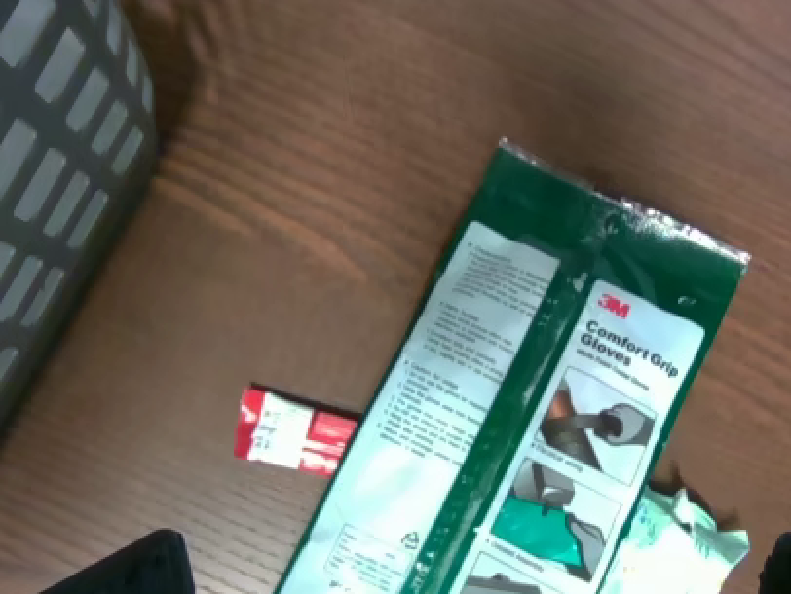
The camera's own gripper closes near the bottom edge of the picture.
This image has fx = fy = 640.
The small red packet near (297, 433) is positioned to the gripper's left.
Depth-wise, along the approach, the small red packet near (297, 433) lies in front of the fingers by 188mm.
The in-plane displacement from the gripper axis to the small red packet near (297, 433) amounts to 86mm left and 103mm down.
